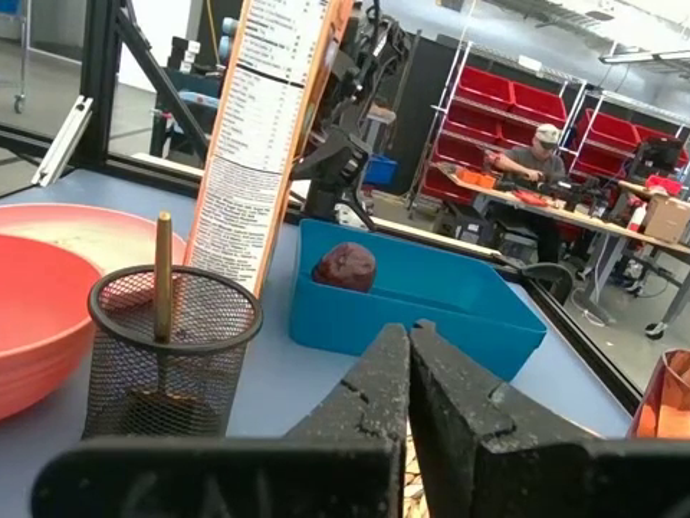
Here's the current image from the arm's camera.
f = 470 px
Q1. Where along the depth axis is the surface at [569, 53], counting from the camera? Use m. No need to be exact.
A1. From the viewpoint of this photo, the surface at [569, 53] is 4.6 m away.

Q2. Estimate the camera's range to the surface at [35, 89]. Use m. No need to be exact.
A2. The z-distance from the camera to the surface at [35, 89] is 4.6 m.

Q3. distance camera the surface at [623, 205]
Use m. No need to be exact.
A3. Along the camera's viewing axis, the surface at [623, 205] is 3.3 m out.

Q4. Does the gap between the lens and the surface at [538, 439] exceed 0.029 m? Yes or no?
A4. Yes

